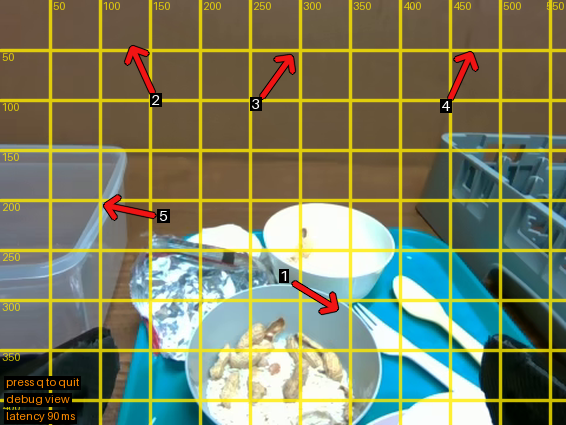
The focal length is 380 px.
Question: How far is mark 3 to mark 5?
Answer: roughly 37.3 cm

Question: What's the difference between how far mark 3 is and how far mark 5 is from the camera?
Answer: roughly 27.0 cm

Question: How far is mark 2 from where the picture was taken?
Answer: roughly 53.4 cm

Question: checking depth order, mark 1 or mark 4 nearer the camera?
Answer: mark 1

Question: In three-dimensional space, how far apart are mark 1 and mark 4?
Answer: roughly 48.4 cm

